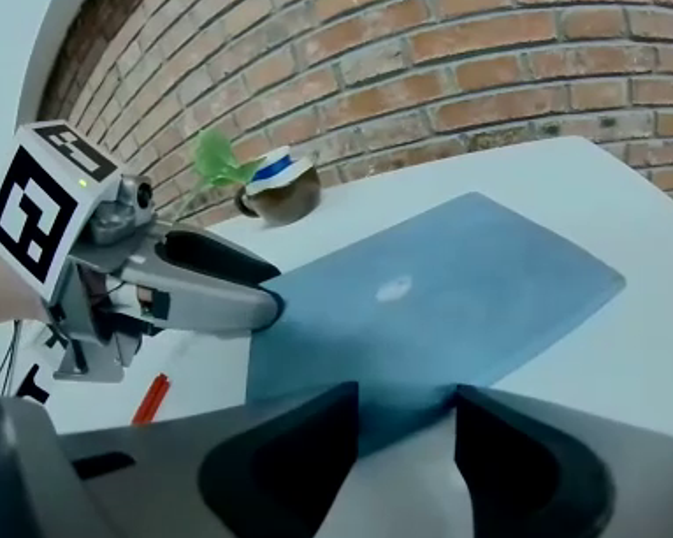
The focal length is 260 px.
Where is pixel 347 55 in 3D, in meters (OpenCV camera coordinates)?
(-0.002, -0.350, 0.372)

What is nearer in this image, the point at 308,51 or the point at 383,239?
the point at 383,239

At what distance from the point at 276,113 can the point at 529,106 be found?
1.506ft

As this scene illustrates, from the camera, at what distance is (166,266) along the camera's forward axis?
0.515ft

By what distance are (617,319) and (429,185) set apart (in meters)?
0.235

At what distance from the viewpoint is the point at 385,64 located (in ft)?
1.181

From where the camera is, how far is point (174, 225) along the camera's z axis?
0.208 metres

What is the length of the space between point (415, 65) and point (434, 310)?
412 millimetres

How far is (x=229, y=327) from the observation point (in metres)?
0.177

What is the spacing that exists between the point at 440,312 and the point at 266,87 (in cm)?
52.8

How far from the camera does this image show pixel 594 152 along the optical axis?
0.189 metres

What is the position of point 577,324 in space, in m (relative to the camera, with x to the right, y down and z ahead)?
(0.110, 0.028, 0.090)

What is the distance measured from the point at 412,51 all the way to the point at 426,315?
42.3 cm

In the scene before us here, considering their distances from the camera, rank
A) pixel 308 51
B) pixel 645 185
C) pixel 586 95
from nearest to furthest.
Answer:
pixel 645 185 → pixel 586 95 → pixel 308 51

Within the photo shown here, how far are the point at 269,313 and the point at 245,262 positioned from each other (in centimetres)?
6.2

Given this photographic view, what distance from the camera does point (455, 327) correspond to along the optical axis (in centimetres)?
11.6

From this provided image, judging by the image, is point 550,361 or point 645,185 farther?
point 645,185

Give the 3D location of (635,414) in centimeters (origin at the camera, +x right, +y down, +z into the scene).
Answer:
(10.9, 6.0, 5.4)

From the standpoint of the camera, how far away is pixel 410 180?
31.6 cm

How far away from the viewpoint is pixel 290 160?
33.5 cm

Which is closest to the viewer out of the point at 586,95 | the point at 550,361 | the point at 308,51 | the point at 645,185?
the point at 550,361

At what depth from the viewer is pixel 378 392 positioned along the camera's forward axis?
0.116 meters
